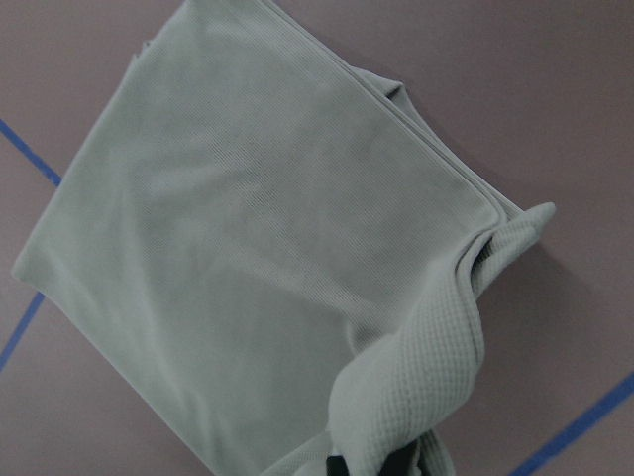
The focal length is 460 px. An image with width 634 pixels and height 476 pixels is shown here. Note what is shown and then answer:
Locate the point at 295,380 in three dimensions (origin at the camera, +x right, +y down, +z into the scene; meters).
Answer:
(-0.017, 0.111, 0.352)

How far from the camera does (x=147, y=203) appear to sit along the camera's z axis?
1.255ft

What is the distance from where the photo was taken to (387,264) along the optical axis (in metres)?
0.32

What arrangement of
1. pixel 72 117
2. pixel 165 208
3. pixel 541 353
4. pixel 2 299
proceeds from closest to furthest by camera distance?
pixel 541 353 < pixel 165 208 < pixel 72 117 < pixel 2 299

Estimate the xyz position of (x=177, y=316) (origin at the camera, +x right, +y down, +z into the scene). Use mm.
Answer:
(-118, 67, 384)

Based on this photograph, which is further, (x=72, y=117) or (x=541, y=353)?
(x=72, y=117)

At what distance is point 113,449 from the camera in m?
0.43

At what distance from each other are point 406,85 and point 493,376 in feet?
0.69

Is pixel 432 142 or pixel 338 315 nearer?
pixel 432 142

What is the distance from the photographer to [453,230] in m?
0.31

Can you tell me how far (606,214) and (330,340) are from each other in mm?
200

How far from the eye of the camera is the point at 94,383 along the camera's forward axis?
433mm

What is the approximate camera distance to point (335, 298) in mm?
331

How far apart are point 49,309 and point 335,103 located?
336 millimetres

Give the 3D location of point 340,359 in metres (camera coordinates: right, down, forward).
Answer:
(0.016, 0.090, 0.335)

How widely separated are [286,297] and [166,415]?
0.557 ft

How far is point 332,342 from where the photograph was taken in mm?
336

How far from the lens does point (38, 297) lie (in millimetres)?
442

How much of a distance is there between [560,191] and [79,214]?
0.39 m

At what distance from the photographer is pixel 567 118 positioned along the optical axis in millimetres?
287

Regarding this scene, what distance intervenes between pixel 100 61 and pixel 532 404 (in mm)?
431

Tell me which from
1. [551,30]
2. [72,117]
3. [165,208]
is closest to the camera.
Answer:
[551,30]

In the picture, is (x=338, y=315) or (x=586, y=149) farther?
(x=338, y=315)
